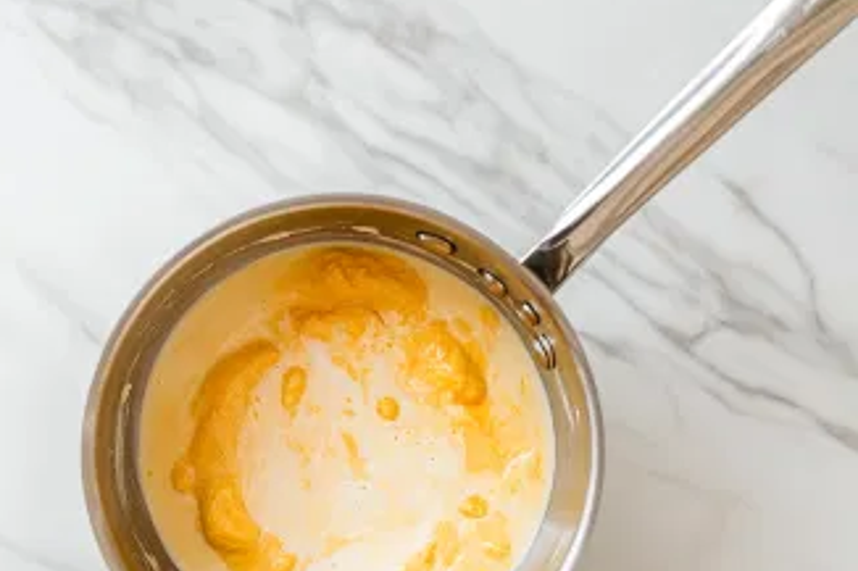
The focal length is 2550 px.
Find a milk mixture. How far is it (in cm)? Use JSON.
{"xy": [346, 446], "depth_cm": 85.0}
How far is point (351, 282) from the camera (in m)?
0.852
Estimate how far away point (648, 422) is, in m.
0.866
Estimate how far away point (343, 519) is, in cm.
84.9
